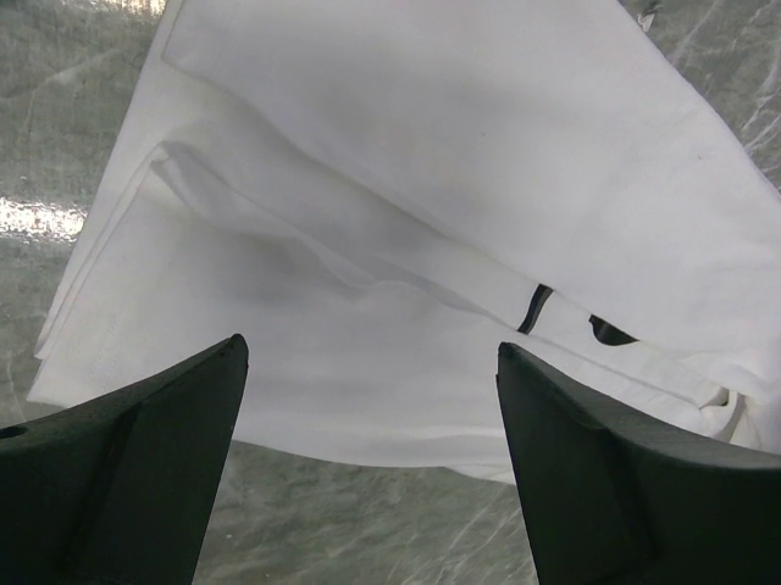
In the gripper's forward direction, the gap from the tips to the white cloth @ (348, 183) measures 8 cm.
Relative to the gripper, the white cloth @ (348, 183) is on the left.
